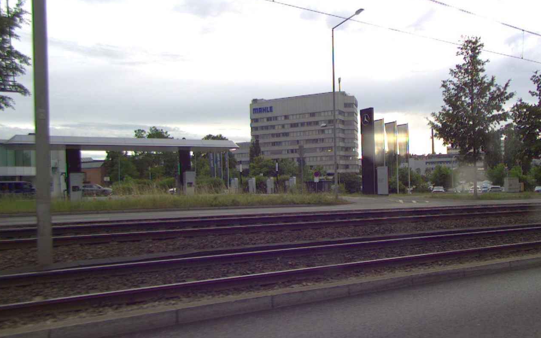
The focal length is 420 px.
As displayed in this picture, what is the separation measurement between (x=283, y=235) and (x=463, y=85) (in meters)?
31.7

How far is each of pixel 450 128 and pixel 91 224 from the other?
32.7 metres

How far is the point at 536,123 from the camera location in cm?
3814

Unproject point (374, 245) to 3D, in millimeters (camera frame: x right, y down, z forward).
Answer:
(2286, 1607, 9052)

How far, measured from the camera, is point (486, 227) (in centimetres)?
1200

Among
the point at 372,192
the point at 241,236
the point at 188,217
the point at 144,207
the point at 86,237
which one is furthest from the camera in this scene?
the point at 372,192

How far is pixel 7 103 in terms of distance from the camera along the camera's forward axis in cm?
2093

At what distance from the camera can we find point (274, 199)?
2481cm

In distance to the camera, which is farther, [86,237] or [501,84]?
[501,84]

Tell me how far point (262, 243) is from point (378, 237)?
2.66 m

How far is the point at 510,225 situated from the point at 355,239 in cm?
553

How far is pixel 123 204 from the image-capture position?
2111cm

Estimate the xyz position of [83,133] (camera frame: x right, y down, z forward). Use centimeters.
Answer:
(-1342, -246, 3128)

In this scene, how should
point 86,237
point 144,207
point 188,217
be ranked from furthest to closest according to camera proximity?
point 144,207
point 188,217
point 86,237

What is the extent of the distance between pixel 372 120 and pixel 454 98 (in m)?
10.9

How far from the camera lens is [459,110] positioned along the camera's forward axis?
32480mm

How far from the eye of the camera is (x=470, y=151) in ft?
113

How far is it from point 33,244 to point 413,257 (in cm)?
646

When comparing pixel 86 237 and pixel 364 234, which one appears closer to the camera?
pixel 86 237

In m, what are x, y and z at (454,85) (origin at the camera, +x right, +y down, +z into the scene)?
(16.33, -7.12, 36.33)

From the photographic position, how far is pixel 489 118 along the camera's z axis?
33.3 meters

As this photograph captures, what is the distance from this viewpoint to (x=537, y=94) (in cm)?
3982

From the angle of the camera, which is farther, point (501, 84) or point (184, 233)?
point (501, 84)
